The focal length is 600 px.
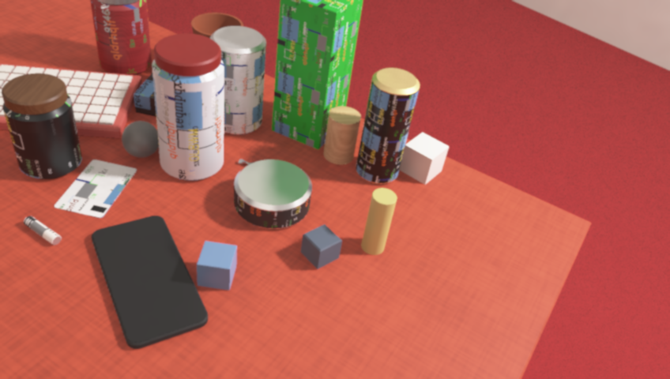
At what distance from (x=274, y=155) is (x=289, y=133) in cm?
4.4

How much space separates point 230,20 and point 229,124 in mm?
185

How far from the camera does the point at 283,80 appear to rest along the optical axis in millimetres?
732

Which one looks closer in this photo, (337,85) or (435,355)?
(435,355)

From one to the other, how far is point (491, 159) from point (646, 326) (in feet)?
2.487

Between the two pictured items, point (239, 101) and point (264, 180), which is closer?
point (264, 180)

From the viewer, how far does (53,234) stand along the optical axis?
0.591m

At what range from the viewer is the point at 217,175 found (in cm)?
70.5

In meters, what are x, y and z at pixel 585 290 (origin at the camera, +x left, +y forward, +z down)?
(-0.716, 1.722, 0.291)

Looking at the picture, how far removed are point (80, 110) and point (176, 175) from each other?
0.544 feet

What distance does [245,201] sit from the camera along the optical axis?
63.2 centimetres

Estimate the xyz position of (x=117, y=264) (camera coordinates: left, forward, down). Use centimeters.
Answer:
(20.9, 57.7, 7.2)

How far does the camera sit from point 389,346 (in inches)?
21.81

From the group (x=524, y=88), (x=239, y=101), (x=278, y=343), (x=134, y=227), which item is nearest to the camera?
(x=278, y=343)

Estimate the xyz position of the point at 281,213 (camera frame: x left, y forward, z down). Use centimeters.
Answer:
(5.6, 63.1, 2.5)

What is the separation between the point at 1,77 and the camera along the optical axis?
772mm

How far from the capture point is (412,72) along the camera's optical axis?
257.1cm

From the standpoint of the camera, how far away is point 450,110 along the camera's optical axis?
2.372 m

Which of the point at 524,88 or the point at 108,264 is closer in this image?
the point at 108,264

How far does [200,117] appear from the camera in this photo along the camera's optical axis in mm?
633

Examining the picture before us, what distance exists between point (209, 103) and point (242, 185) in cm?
9.4

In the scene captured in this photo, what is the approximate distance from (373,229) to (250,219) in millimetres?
132

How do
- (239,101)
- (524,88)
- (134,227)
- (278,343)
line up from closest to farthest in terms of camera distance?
(278,343) → (134,227) → (239,101) → (524,88)
